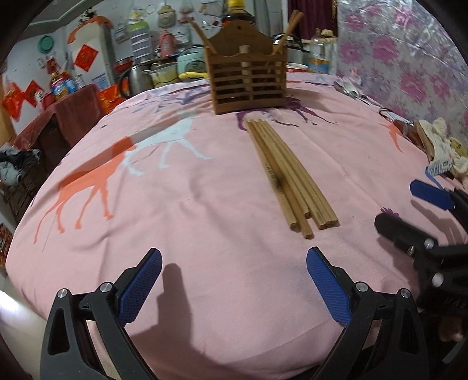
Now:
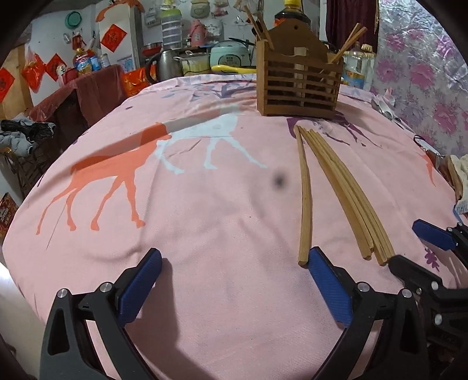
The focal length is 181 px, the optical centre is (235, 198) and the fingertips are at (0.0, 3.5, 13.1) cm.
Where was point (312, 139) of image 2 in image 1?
[257, 127]
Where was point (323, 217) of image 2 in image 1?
[257, 191]
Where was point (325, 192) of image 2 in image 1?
[262, 170]
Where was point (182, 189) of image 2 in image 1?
[141, 186]
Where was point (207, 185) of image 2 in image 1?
[159, 180]
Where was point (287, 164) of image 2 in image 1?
[231, 153]
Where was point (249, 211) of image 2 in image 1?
[188, 195]
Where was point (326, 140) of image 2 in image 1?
[272, 126]
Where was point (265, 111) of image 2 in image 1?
[217, 110]
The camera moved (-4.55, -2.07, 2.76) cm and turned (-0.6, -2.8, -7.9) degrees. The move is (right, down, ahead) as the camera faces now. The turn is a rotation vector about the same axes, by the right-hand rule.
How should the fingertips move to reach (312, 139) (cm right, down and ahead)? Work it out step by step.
Same point in image 1: (257, 127)
Lens distortion: too large to triangulate
Depth by eye ≈ 22.3 cm
Right of the camera ≈ 10.7 cm
Down from the camera ≈ -8.2 cm
From the fingertips = (right, down, depth) − fingertips = (10.7, -8.2, 22.3) − (0.0, 3.5, 13.1) = (10.7, -11.7, 9.2) cm
Between the fingers? no
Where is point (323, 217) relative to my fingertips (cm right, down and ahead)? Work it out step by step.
Same point in image 1: (257, 191)
Lens distortion: too large to triangulate
Depth by eye ≈ 13.6 cm
Right of the camera ≈ 7.3 cm
Down from the camera ≈ 1.5 cm
From the fingertips = (right, down, depth) − fingertips = (7.3, 1.5, 13.6) − (0.0, 3.5, 13.1) = (7.3, -2.0, 0.5) cm
Between the fingers? no
